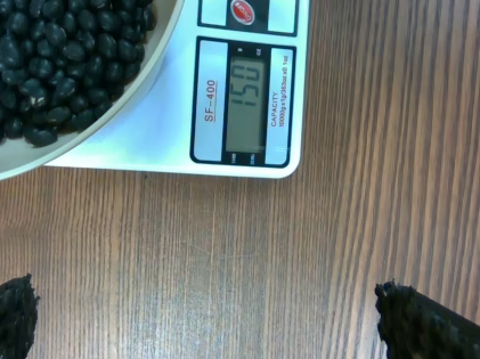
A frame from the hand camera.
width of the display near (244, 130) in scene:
2 centimeters.
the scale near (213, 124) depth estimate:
20 centimeters.
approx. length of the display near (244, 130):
5 centimeters.
